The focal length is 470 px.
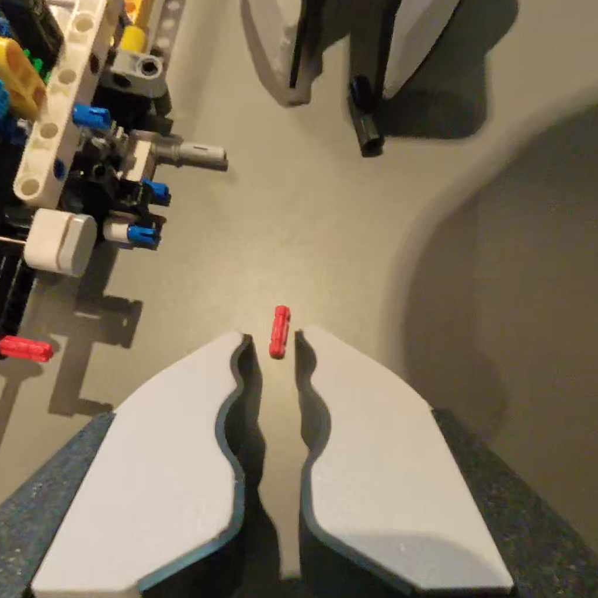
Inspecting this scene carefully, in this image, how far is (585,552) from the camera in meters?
0.065

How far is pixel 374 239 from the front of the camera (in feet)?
0.524

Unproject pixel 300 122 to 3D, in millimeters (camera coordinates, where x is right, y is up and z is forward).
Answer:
(-1, 58, 174)

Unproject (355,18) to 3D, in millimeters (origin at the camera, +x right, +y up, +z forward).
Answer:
(19, 98, 190)

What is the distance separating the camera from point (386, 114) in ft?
0.578

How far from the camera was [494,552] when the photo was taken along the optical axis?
6.4 centimetres

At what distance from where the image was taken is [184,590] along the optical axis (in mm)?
62

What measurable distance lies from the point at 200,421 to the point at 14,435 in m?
0.084

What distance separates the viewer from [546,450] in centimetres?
13.7

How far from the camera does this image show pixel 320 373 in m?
0.105

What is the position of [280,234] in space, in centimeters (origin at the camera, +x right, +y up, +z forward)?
(-0.7, 1.9, 16.0)

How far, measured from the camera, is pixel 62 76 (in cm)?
13.2

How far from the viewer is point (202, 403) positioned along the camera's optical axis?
0.094 m
